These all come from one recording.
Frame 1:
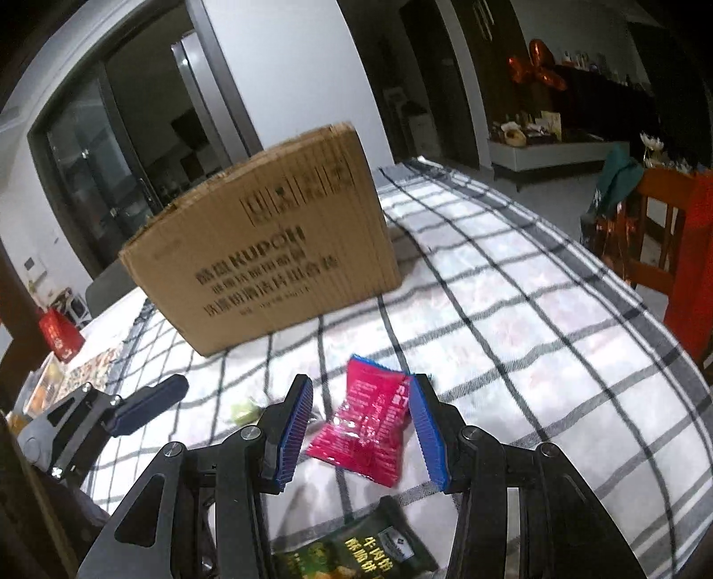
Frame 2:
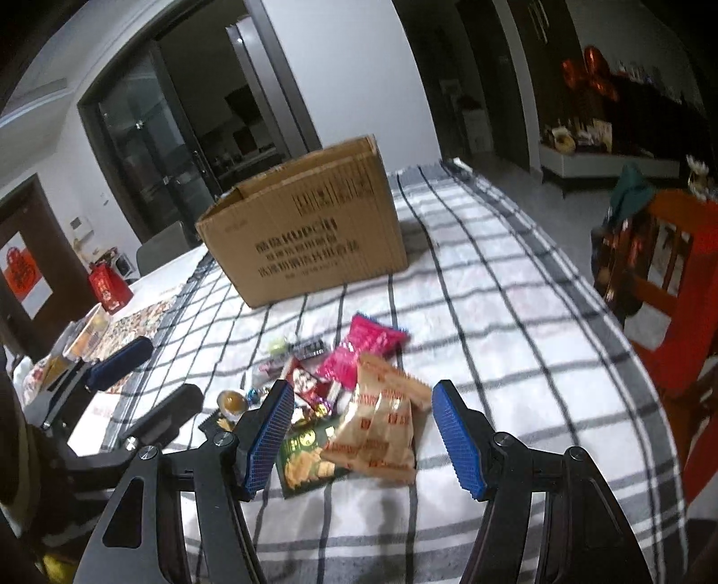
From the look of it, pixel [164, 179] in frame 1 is 107.0 inches from the camera.
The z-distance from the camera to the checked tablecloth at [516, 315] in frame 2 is 9.2 inches.
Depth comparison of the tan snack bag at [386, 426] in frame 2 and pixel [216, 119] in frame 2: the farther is pixel [216, 119] in frame 2.
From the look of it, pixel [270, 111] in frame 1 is 39.5 inches from the camera.
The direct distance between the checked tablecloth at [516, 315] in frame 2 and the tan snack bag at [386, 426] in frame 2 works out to 6.4 inches.
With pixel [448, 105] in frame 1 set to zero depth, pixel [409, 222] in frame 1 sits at -74.6 inches.
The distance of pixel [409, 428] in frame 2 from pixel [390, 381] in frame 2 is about 1.4 inches.
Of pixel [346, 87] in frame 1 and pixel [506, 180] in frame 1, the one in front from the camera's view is pixel [346, 87] in frame 1.
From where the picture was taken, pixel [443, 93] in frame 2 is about 103.3 inches away.
